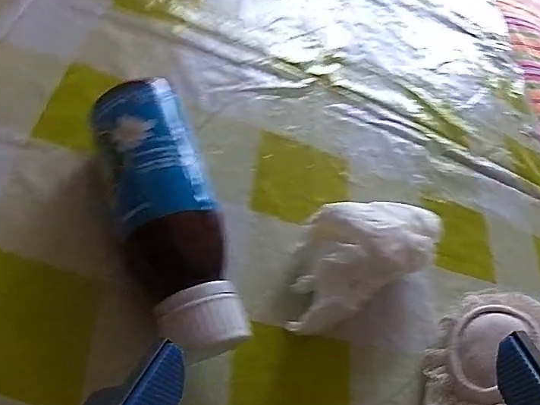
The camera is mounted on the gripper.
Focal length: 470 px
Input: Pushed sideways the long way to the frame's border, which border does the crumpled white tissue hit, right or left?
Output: Left
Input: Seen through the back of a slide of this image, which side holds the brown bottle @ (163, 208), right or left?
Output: Right
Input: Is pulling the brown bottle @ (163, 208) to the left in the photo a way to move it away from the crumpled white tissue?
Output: Yes
